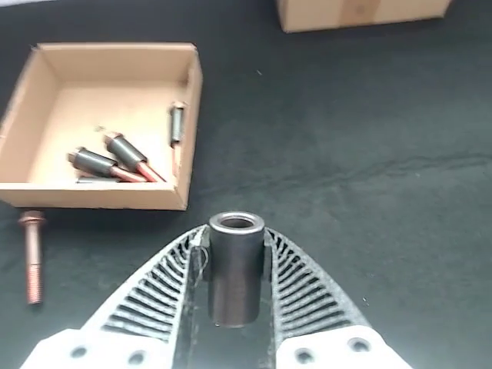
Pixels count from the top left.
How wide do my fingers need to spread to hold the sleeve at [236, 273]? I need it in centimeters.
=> 1.9
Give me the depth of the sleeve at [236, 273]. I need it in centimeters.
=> 12.1
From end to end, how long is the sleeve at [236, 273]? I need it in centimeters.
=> 4.2
